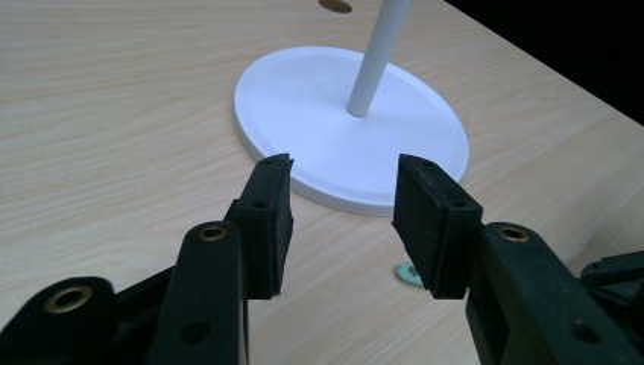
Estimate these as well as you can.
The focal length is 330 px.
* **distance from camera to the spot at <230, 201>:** 21.3 centimeters
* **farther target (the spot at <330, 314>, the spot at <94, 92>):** the spot at <94, 92>
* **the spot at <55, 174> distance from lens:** 19.9 centimeters
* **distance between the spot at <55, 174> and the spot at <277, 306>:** 15.7 centimeters
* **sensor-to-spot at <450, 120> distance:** 31.3 centimeters
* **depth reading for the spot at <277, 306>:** 17.8 centimeters
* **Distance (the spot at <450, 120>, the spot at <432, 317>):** 19.1 centimeters
